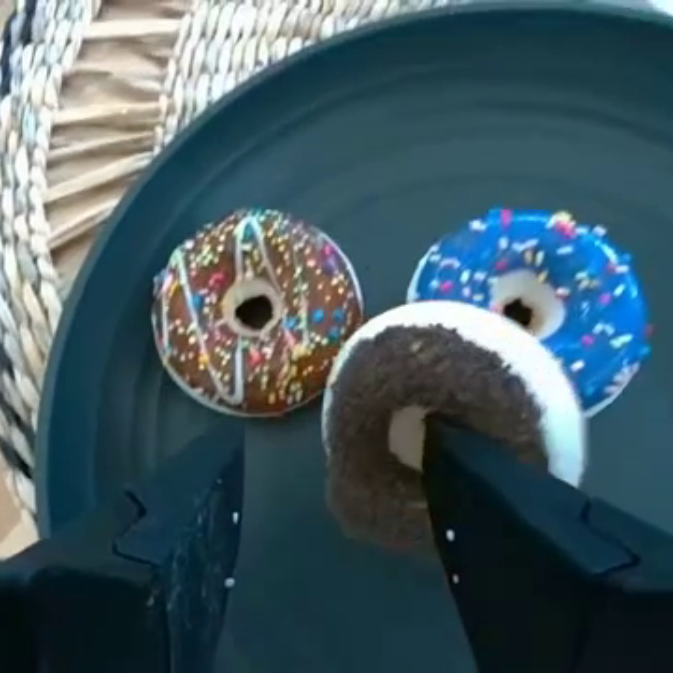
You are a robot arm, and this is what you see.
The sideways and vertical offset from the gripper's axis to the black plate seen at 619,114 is 3 inches right and 2 inches up.
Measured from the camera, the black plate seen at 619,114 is 6 inches away.
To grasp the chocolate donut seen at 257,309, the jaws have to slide left.
